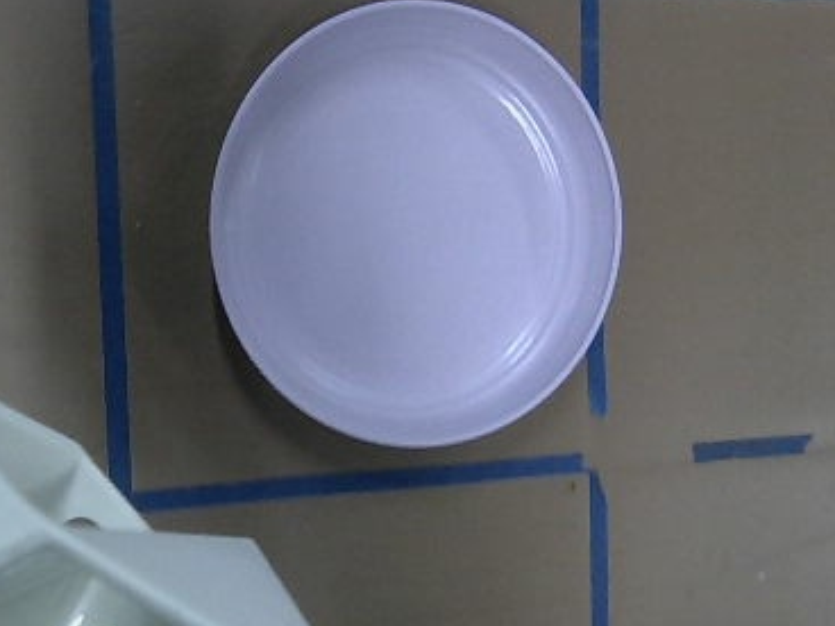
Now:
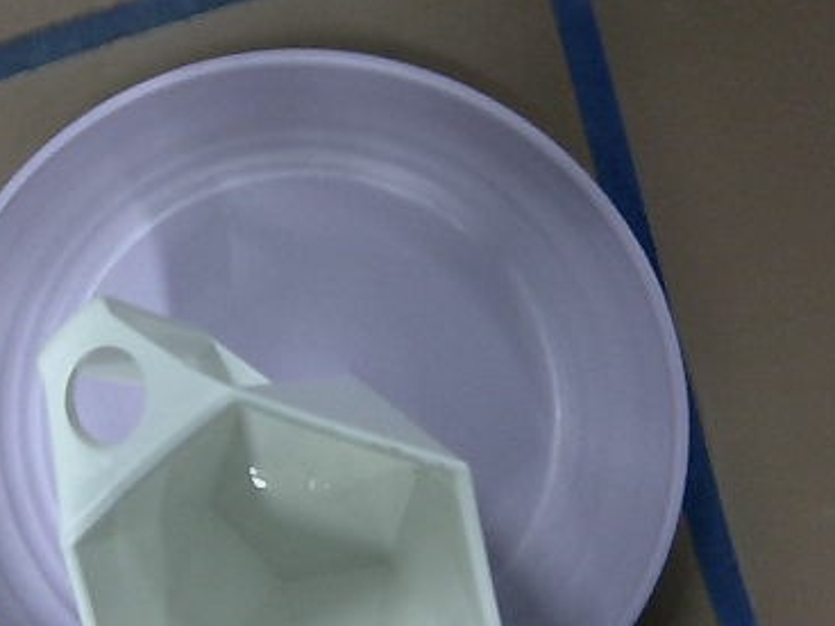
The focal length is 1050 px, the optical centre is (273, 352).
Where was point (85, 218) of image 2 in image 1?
[324, 66]
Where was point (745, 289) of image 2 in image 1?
[633, 217]
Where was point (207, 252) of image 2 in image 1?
[378, 110]
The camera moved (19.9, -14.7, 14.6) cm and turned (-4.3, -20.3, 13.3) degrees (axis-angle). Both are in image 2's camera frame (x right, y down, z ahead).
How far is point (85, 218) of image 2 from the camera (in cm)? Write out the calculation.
Match in image 1: (324, 66)
Lens distortion: small
Without the rotation = (324, 66) rotated by (4.3, 20.3, -13.3) degrees = (636, -96)
Parallax in x = 636 − 85 = 551 px
Pixels from centre = 636 − 273 = 363 px
Depth = (focal length × move right − pixels from centre × move ahead) ÷ parallax = (1050 × 19.9 − 363 × 14.6) ÷ 551 = (20895 − 5299.8) ÷ 551 = 15595.2 ÷ 551 = 28.3 cm
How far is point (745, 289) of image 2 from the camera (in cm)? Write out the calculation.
Match in image 1: (633, 217)
Lens distortion: small
Without the rotation = (633, 217) rotated by (4.3, 20.3, -13.3) degrees = (1072, -50)
Parallax in y = -50 − 289 = -339 px
Pixels from centre = -50 − 352 = -402 px
Depth = (focal length × move down − pixels from centre × move ahead) ÷ parallax = (1050 × (-14.7) − (-402) × 14.6) ÷ (-339) = (-15435 − (-5869.2)) ÷ (-339) = -9565.8 ÷ (-339) = 28.2 cm
